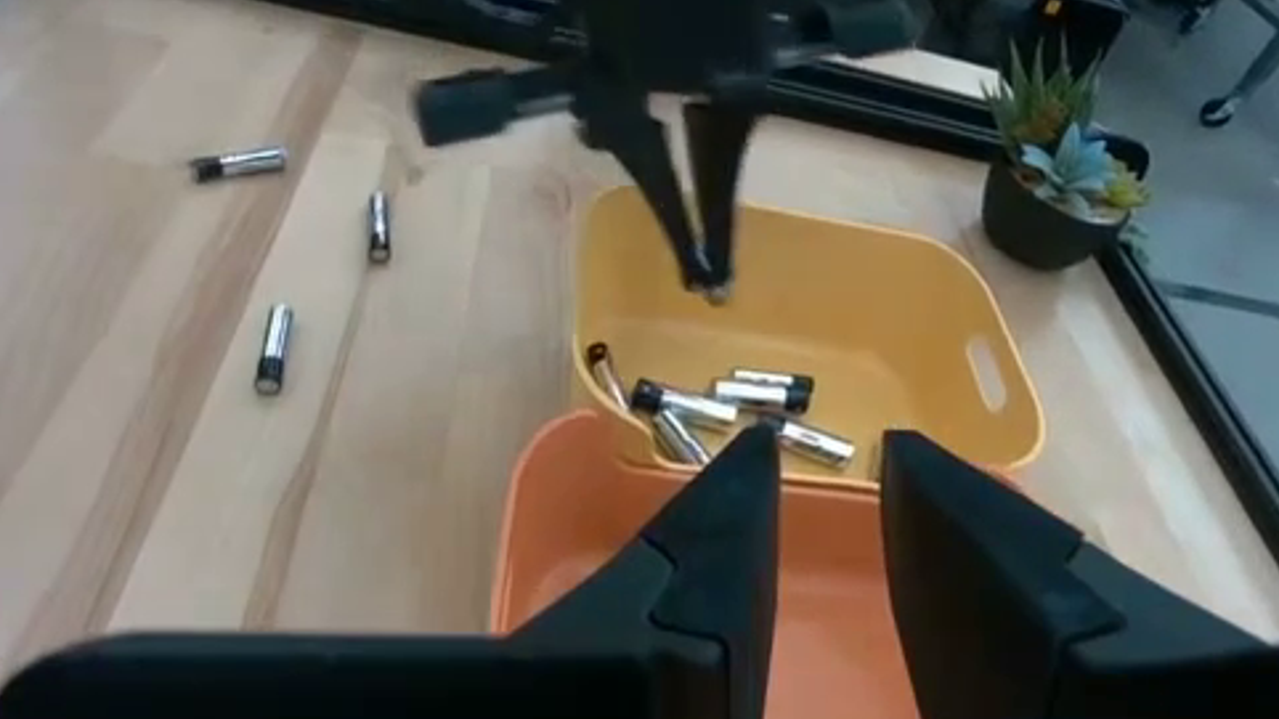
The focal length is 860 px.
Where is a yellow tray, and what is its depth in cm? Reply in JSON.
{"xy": [861, 306], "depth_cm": 45.2}
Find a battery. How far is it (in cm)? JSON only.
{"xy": [277, 338], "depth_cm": 35.9}
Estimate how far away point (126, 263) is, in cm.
36.7
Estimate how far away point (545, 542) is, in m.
0.310
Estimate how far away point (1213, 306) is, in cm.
231.4
